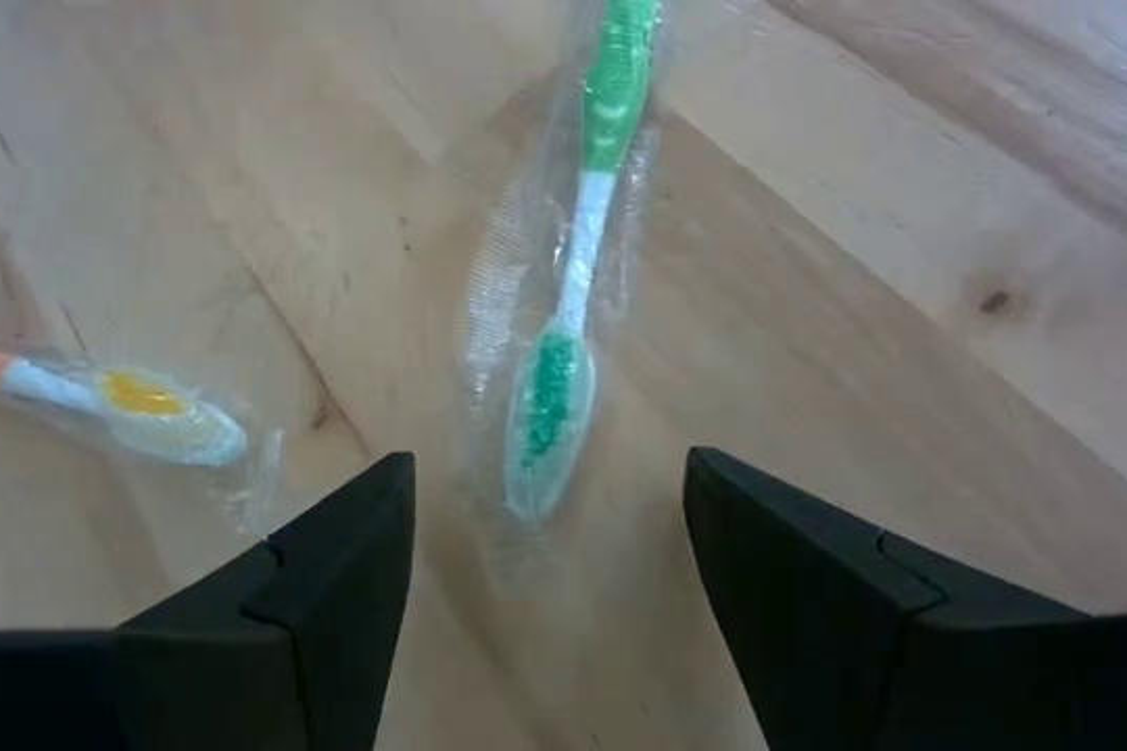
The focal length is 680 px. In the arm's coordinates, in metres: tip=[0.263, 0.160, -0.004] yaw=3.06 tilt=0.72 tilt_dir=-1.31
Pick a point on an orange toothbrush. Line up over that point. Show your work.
Orange toothbrush: pixel (34, 376)
Going straight down, the gripper lands at: (576, 494)
Gap right in the picture ≈ -0.120 m
Gap up in the picture ≈ 0.028 m
Picture right, in the arm's axes = (cos(yaw), sin(yaw)) = (cos(3.06), sin(3.06)) = (-0.997, 0.082)
Picture up, in the arm's axes = (-sin(yaw), cos(yaw)) = (-0.082, -0.997)
Move = gap right * picture right + gap up * picture up = -0.120 * (-0.997, 0.082) + 0.028 * (-0.082, -0.997) = (0.117, -0.038) m
Target = tip + move = (0.263, 0.160) + (0.117, -0.038) = (0.380, 0.122) m
Distance to move = sqrt(0.117^2 + (-0.038)^2) = 0.123 m
Lined up before moving (within 0.02 m)? 0.123 >= 0.02, so no
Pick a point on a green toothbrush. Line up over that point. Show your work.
Green toothbrush: pixel (570, 293)
Going straight down, the gripper lands at: (576, 494)
Gap right in the picture ≈ 0.000 m
Gap up in the picture ≈ 0.038 m
Picture right, in the arm's axes = (cos(yaw), sin(yaw)) = (cos(3.06), sin(3.06)) = (-0.997, 0.082)
Picture up, in the arm's axes = (-sin(yaw), cos(yaw)) = (-0.082, -0.997)
Move = gap right * picture right + gap up * picture up = 0.000 * (-0.997, 0.082) + 0.038 * (-0.082, -0.997) = (-0.003, -0.038) m
Target = tip + move = (0.263, 0.160) + (-0.003, -0.038) = (0.260, 0.122) m
Distance to move = sqrt((-0.003)^2 + (-0.038)^2) = 0.038 m
Lined up before moving (within 0.02 m)? 0.038 >= 0.02, so no
